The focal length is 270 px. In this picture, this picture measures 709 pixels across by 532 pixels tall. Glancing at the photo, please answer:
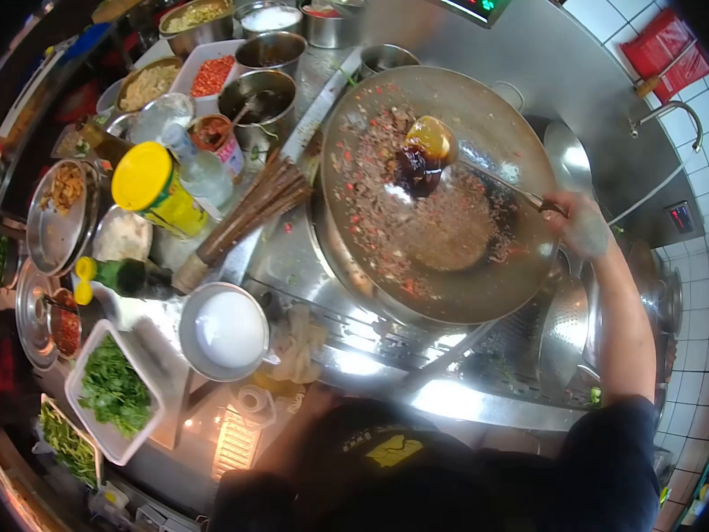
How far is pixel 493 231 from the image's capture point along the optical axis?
564mm

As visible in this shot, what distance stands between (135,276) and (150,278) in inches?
1.44

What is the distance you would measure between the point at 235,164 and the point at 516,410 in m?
0.791

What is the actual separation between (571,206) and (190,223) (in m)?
0.613

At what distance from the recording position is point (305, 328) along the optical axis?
1.425 ft

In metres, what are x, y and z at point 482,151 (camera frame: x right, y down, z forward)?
(0.300, -0.274, 0.555)

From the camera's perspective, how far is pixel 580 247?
26.4 cm

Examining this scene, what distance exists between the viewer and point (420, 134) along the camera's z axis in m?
0.464

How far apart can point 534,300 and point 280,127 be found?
723mm

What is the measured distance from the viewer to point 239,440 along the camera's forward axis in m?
1.120

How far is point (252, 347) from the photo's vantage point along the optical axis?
0.417 m

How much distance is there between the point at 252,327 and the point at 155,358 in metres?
0.237

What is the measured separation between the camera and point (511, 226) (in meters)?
0.547

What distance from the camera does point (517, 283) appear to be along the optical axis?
1.645 ft

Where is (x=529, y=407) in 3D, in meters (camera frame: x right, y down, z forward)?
(0.418, 0.333, 0.491)

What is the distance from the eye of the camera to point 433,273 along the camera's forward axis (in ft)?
1.669

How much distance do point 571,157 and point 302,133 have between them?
78.5cm

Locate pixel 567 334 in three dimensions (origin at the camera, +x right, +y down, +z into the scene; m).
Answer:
(0.621, 0.190, 0.600)
